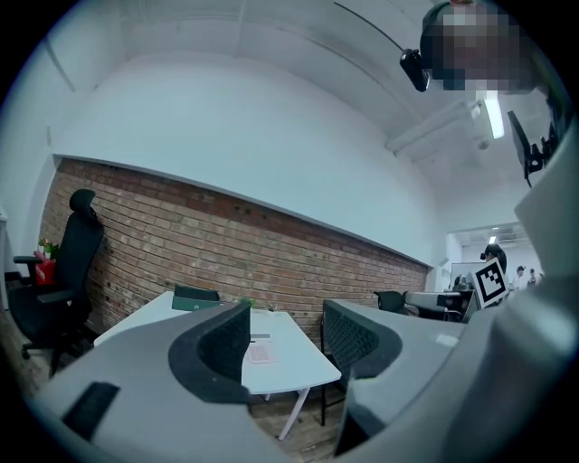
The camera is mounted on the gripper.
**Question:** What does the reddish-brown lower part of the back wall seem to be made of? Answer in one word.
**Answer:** Brick

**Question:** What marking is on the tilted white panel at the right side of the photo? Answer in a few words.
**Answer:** A black-and-white square marker code

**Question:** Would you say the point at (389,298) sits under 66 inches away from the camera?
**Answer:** yep

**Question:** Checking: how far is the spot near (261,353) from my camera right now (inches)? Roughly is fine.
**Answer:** 16

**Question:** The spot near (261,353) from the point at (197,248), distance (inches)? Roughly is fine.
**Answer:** 28

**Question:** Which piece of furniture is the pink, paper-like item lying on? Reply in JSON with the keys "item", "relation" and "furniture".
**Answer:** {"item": "pink paper-like item", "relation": "on", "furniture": "white table"}

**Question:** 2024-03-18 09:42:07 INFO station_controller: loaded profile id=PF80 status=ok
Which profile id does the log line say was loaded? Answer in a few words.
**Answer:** PF80

